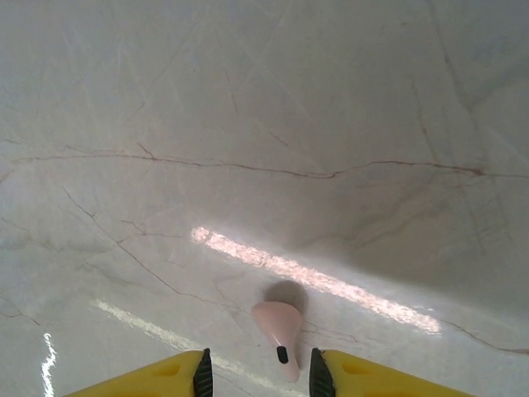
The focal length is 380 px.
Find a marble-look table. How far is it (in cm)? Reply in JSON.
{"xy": [241, 141], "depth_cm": 11.3}
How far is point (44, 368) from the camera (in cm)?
19.3
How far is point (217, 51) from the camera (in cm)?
10.6
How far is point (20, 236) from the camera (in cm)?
16.3
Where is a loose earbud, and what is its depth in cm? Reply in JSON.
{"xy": [277, 323], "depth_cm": 12.0}
